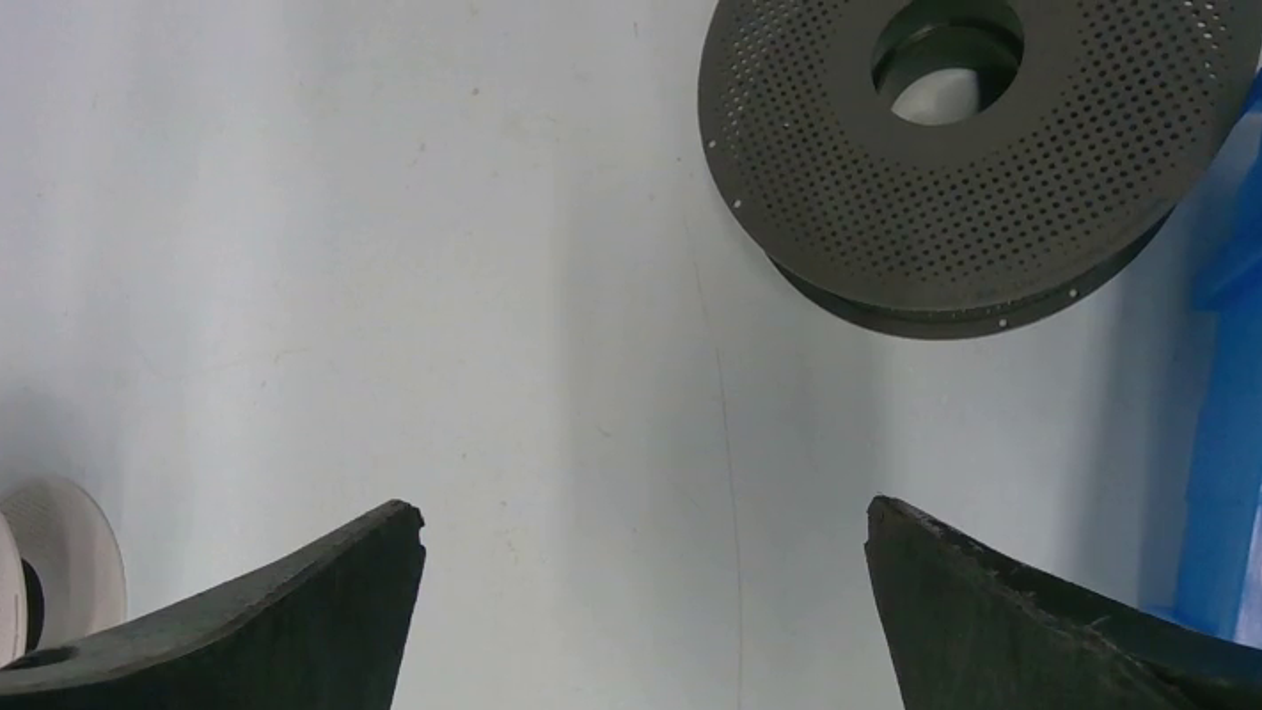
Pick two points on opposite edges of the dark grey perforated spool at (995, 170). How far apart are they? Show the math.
Real size ≈ 17.5 cm
Endpoints: (710, 170), (1204, 170)
Apparent size = 1204 - 710 = 494 px
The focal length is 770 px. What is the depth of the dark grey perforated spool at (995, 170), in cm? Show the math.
Distance = focal length · real size / apparent size = 770 · 17.5 / 494 = 27.3 cm
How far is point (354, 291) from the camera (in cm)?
47.8
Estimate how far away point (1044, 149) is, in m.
0.273
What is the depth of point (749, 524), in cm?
37.1
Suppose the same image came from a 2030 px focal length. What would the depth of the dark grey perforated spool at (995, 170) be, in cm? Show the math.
Distance = focal length · real size / apparent size = 2030 · 17.5 / 494 = 71.9 cm
